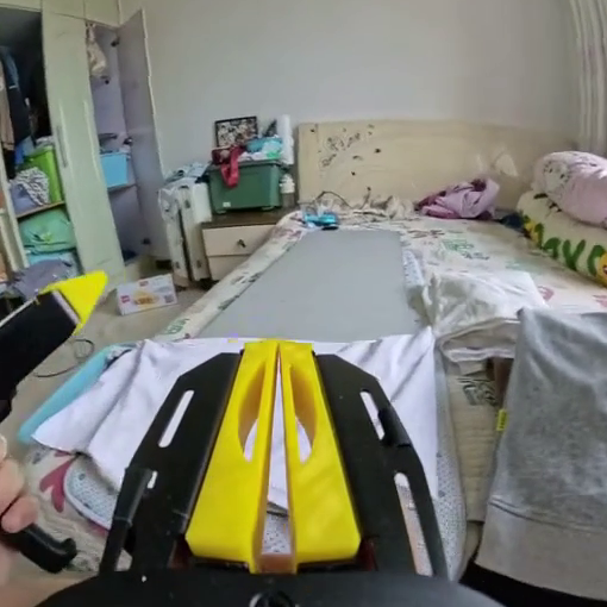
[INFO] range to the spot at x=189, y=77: 2.2 m
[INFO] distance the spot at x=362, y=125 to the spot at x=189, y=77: 1.3 m
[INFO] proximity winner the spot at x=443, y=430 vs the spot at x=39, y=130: The spot at x=443, y=430
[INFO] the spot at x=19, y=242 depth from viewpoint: 1.6 m
